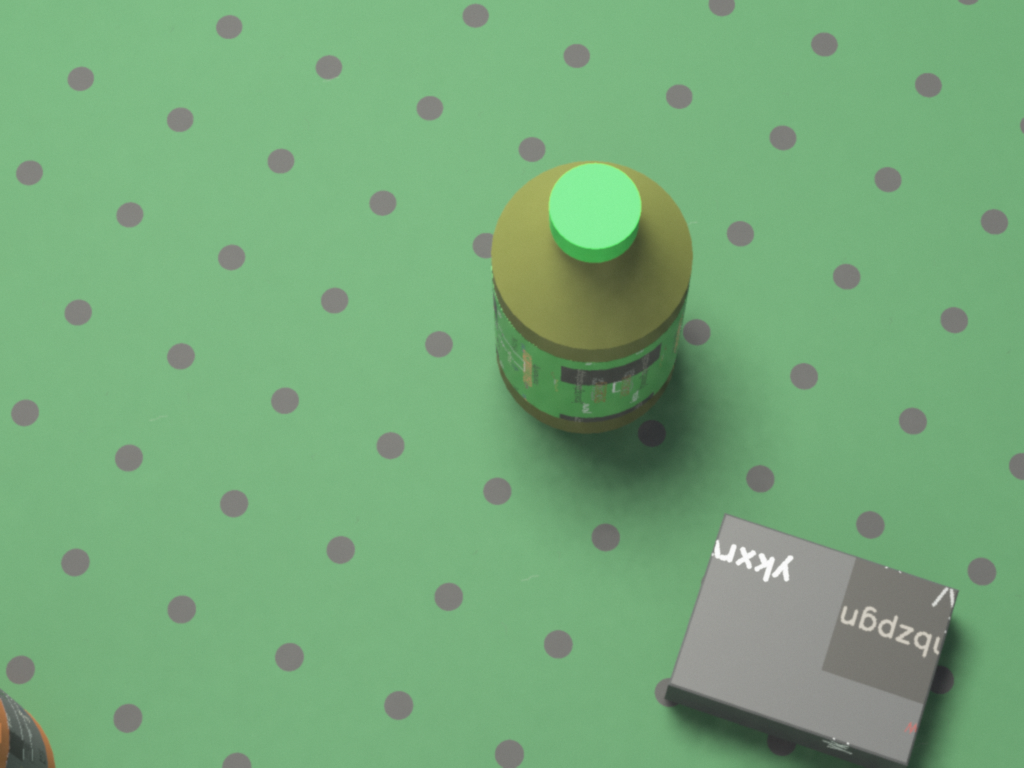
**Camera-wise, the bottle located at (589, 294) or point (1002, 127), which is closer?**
The bottle located at (589, 294).

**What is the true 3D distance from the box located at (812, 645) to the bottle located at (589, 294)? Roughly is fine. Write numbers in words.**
Sixteen centimetres.

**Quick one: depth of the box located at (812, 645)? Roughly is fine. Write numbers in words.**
Eighty-four centimetres.

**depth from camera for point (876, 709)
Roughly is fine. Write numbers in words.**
Eighty-four centimetres.

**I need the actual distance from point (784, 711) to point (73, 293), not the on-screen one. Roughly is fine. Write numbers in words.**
Thirty-two centimetres.

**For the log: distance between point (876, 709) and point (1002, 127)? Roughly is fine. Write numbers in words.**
Twenty-five centimetres.

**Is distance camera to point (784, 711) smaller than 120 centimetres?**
Yep.

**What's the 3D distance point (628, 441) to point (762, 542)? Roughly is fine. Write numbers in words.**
Seven centimetres.

